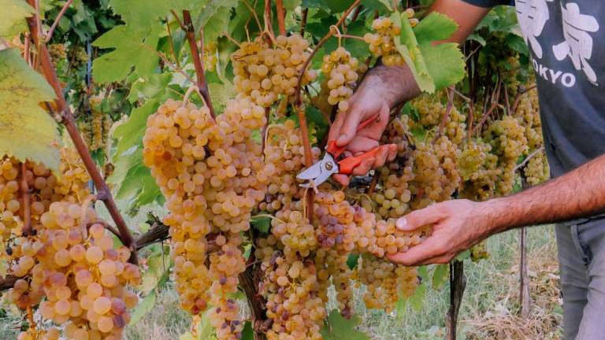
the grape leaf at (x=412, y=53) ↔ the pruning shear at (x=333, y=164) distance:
21 centimeters
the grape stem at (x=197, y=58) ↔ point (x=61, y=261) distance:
31 centimeters
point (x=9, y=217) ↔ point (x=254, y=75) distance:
39 centimeters
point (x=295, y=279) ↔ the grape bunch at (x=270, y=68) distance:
30 centimeters
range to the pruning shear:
131 centimeters
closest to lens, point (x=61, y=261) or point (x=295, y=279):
point (x=61, y=261)
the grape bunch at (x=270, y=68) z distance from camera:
122 centimeters
